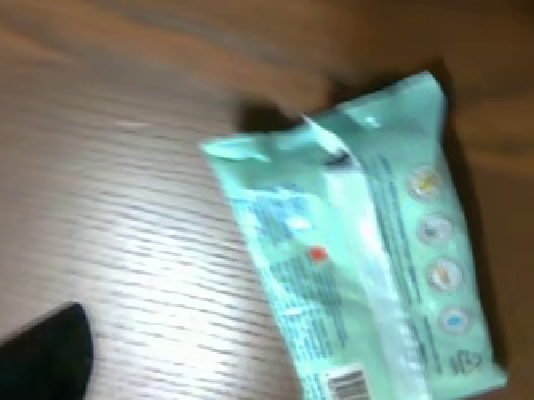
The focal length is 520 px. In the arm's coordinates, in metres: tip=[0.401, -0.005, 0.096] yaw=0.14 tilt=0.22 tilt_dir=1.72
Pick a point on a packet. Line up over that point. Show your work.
Packet: pixel (336, 184)
Going straight down, the gripper lands at: (324, 218)
Gap right in the image ≈ 0.004 m
Gap up in the image ≈ 0.012 m
Image right, in the arm's axes = (cos(yaw), sin(yaw)) = (cos(0.14), sin(0.14)) = (0.990, 0.140)
Image up, in the arm's axes = (-sin(yaw), cos(yaw)) = (-0.140, 0.990)
Move = gap right · image right + gap up · image up = 0.004 · (0.990, 0.140) + 0.012 · (-0.140, 0.990) = (0.002, 0.012) m
New position = tip + move = (0.401, -0.005) + (0.002, 0.012) = (0.403, 0.007) m
Distance to move = √(0.002² + 0.012²) = 0.012 m
Lined up to begin with (within 0.02 m)? 0.012 < 0.02, so yes
